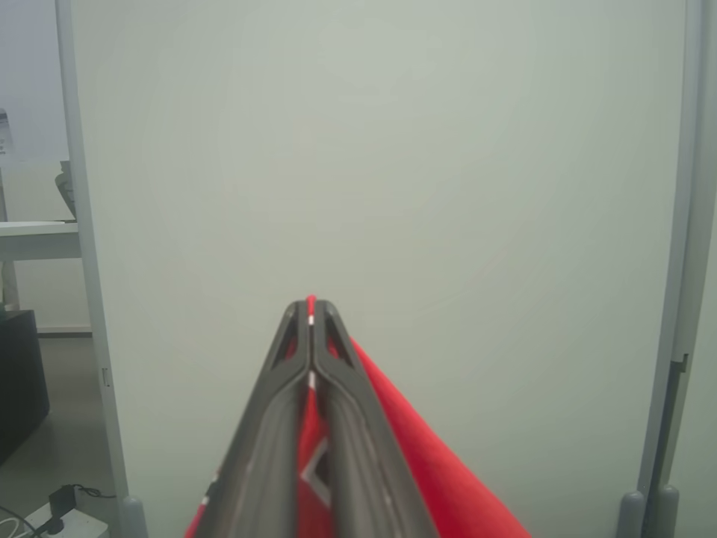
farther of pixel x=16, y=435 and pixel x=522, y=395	pixel x=16, y=435
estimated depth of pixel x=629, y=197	60.9 cm
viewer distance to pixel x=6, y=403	107.8 cm
